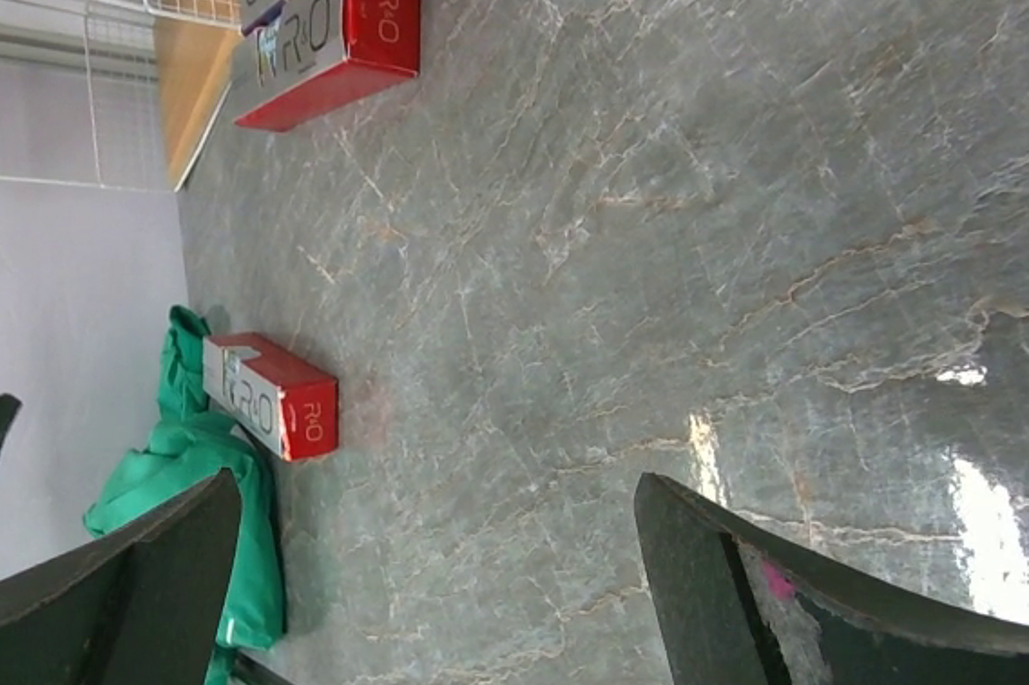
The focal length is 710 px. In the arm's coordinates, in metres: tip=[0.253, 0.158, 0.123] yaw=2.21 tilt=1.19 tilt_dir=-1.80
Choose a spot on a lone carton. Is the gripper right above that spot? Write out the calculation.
Lone carton: pixel (270, 394)
Spot straight below the gripper: (760, 444)
Gap right in the picture ≈ -0.314 m
Gap up in the picture ≈ -0.003 m
Picture right, in the arm's axes = (cos(yaw), sin(yaw)) = (cos(2.21), sin(2.21)) = (-0.597, 0.803)
Picture up, in the arm's axes = (-sin(yaw), cos(yaw)) = (-0.803, -0.597)
Move = gap right · picture right + gap up · picture up = -0.314 · (-0.597, 0.803) + (-0.003) · (-0.803, -0.597) = (0.190, -0.250) m
Target = tip + move = (0.253, 0.158) + (0.190, -0.250) = (0.443, -0.092) m
Length of the move = √(0.190² + (-0.250)²) = 0.314 m
Lined up (within 0.02 m)? 0.314 ≥ 0.02, so no
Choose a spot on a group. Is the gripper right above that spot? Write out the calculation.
Group: pixel (332, 35)
Spot straight below the gripper: (760, 444)
Gap right in the picture ≈ -0.195 m
Gap up in the picture ≈ 0.175 m
Picture right, in the arm's axes = (cos(yaw), sin(yaw)) = (cos(2.21), sin(2.21)) = (-0.597, 0.803)
Picture up, in the arm's axes = (-sin(yaw), cos(yaw)) = (-0.803, -0.597)
Move = gap right · picture right + gap up · picture up = -0.195 · (-0.597, 0.803) + 0.175 · (-0.803, -0.597) = (-0.024, -0.261) m
Target = tip + move = (0.253, 0.158) + (-0.024, -0.261) = (0.229, -0.103) m
Length of the move = √((-0.024)² + (-0.261)²) = 0.262 m
Lined up (within 0.02 m)? 0.262 ≥ 0.02, so no
